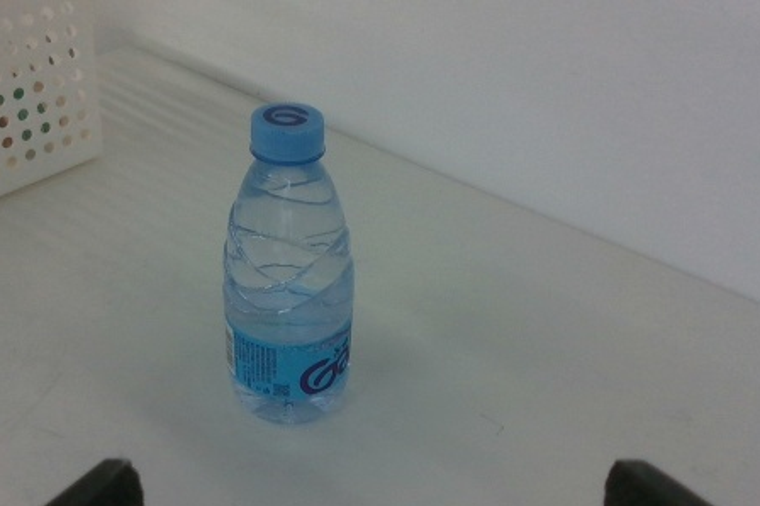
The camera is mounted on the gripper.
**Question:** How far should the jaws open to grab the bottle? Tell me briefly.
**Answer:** The estimated width of the bottle is 6.2 cm.

